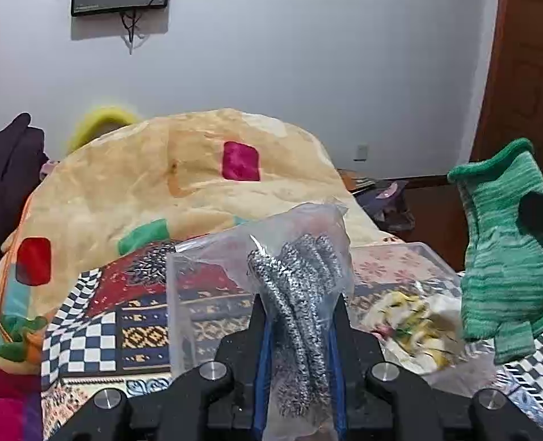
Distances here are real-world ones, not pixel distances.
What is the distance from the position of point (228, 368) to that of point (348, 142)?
6.055ft

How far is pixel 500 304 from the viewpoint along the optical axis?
130 mm

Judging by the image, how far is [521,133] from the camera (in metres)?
1.627

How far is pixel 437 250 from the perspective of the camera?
4.995 ft

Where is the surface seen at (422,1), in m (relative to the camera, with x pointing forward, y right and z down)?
(1.510, 0.806, -1.207)

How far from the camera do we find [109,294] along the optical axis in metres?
0.370

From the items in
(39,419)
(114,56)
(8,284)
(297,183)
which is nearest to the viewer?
(39,419)

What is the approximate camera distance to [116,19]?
1.145 metres

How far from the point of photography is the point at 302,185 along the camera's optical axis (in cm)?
76.2

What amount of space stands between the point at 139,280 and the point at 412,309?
11.58 inches

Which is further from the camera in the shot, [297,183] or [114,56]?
[114,56]

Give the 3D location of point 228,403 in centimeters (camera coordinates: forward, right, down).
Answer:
(7.2, -1.1, 4.2)

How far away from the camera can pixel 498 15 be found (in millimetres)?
1579

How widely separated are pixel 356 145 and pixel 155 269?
5.348 ft

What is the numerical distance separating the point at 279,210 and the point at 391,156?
1529 millimetres

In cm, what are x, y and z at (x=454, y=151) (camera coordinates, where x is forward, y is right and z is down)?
(213.6, 125.1, -47.6)

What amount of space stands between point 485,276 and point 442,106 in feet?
7.039

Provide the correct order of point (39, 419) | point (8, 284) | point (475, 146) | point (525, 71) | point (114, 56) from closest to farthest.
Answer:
point (39, 419) < point (8, 284) < point (114, 56) < point (525, 71) < point (475, 146)

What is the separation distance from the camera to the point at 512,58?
5.169 ft

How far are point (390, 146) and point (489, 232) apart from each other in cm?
192.0

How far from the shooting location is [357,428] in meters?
0.062

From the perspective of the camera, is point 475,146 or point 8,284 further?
point 475,146
